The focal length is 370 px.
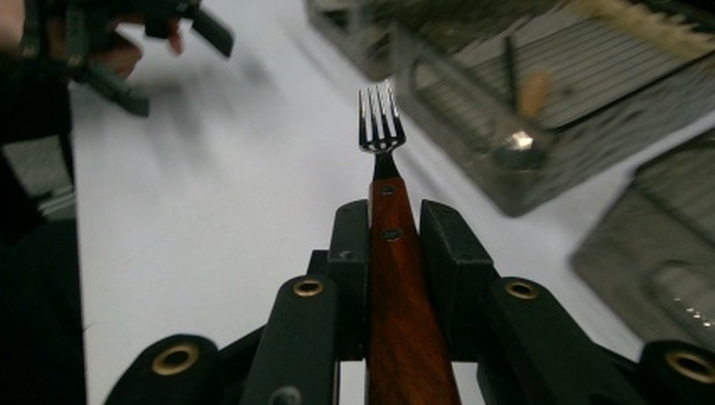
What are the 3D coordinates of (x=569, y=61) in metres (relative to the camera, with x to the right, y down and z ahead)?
(0.193, -0.128, 0.332)

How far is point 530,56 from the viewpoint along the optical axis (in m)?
0.342

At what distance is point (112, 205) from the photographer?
27.8 centimetres

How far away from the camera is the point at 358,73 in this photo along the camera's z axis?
35.2 cm

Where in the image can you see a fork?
[383,169]

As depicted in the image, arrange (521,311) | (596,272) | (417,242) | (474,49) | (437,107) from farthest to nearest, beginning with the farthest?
(474,49) → (437,107) → (596,272) → (417,242) → (521,311)

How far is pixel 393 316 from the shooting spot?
73 mm

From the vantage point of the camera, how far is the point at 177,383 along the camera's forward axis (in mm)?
50

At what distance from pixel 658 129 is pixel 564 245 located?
0.111 m

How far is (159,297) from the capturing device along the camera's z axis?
0.744 feet

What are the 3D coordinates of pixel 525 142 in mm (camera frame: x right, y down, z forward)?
(89, -32, 193)

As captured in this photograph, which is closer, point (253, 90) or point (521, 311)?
point (521, 311)

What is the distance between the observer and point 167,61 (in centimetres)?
40.0

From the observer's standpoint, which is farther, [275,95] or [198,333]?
[275,95]

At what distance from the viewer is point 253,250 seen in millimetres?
241

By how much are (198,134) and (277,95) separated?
8.0 cm

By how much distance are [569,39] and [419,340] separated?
391 millimetres

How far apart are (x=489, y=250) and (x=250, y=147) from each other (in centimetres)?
20.1
